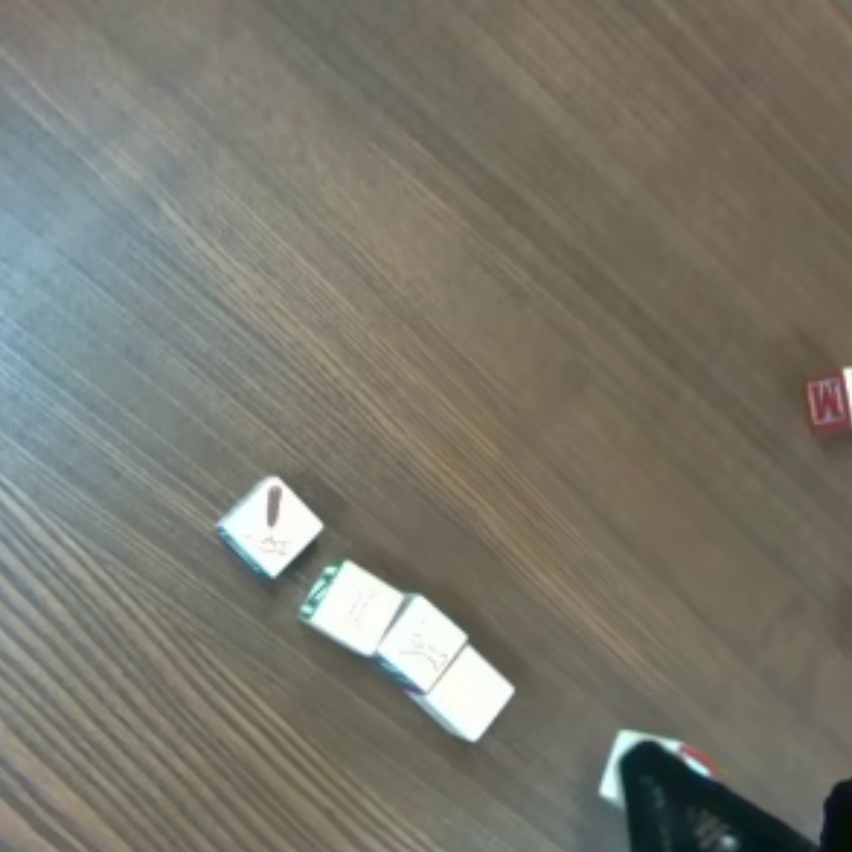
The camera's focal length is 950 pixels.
Question: Is a finger opening of 14 mm too small for the whitish block at (x=271, y=527)? (yes/no)
Answer: Yes.

Question: left or right: which way must the whitish block at (x=271, y=527) shift to be centred horizontally in the frame?
Answer: Right.

